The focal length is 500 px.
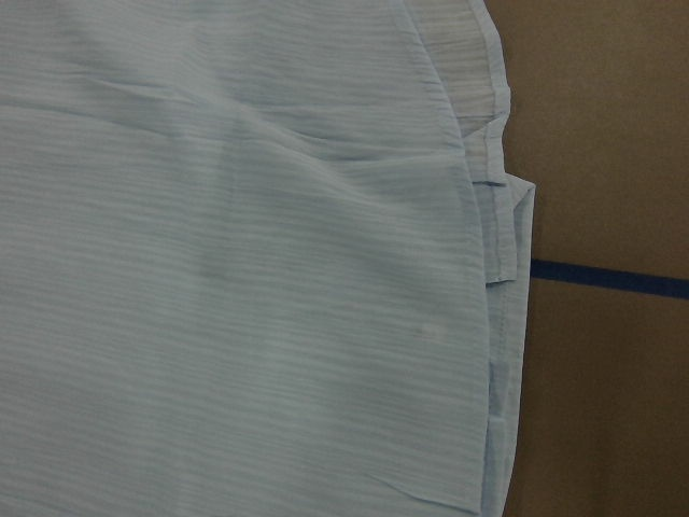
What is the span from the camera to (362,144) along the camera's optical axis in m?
0.29

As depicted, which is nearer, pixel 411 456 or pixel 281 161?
pixel 411 456

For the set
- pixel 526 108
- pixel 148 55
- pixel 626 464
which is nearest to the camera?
pixel 626 464

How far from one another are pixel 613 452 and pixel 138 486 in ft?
0.81

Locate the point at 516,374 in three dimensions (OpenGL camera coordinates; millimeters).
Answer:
(86, -59, -252)

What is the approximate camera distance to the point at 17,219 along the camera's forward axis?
1.012 feet

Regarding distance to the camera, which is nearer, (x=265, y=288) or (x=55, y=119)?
(x=265, y=288)

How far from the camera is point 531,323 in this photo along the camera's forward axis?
0.26 m

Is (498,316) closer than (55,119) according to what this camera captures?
Yes

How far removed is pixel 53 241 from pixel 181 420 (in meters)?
0.14

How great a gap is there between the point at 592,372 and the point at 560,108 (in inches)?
5.53

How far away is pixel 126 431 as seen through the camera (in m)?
0.28

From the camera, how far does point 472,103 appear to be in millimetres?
280

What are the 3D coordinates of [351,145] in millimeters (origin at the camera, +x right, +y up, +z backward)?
(3, 64, -288)

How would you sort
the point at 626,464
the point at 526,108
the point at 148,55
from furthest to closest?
the point at 148,55 → the point at 526,108 → the point at 626,464

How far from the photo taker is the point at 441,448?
0.824 feet

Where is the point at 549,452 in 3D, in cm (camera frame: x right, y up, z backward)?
(10.1, -9.7, -24.6)

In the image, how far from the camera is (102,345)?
0.29m

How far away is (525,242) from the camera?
261 mm

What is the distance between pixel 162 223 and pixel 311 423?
14.4 centimetres

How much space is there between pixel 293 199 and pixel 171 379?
0.12 m

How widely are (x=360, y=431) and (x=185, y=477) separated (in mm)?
99

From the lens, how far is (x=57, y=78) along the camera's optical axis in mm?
326
